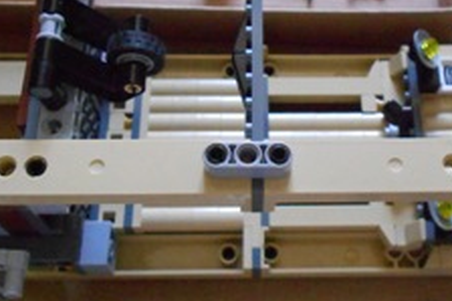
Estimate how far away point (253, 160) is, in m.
0.175
